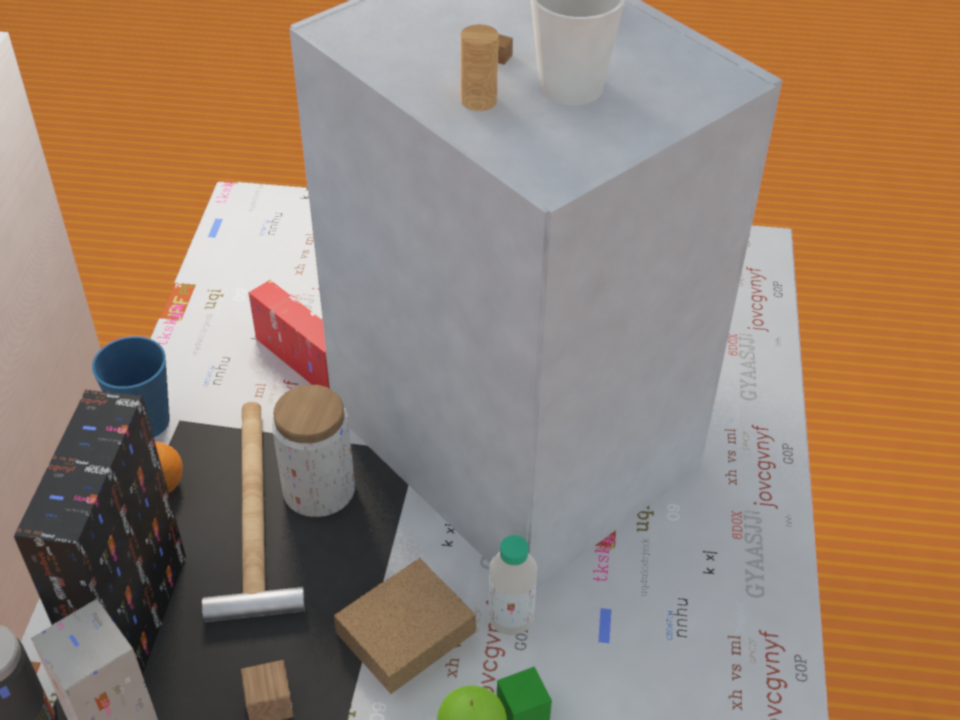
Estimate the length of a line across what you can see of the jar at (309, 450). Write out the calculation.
Physical size ≈ 8.4 cm
Endpoints: (276, 454), (350, 447)
Apparent size = √((350 − 276)² + (454 − 447)²) = 74 px
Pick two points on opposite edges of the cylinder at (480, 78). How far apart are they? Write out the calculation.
Physical size ≈ 7.5 cm
Endpoints: (480, 24), (480, 110)
Apparent size = 110 − 24 = 86 px
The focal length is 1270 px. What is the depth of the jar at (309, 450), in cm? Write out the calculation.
Depth = focal length × physical size ÷ apparent size = 1270 × 8.4 ÷ 74 = 144.2 cm
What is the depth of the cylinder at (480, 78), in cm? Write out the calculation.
Depth = focal length × physical size ÷ apparent size = 1270 × 7.5 ÷ 86 = 110.8 cm
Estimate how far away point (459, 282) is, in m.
1.209
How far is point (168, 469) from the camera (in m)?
1.500
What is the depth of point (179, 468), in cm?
151.6
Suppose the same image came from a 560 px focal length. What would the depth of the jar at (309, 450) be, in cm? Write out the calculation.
Depth = focal length × physical size ÷ apparent size = 560 × 8.4 ÷ 74 = 63.6 cm
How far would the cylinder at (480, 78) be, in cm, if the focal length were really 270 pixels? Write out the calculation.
Depth = focal length × physical size ÷ apparent size = 270 × 7.5 ÷ 86 = 23.5 cm
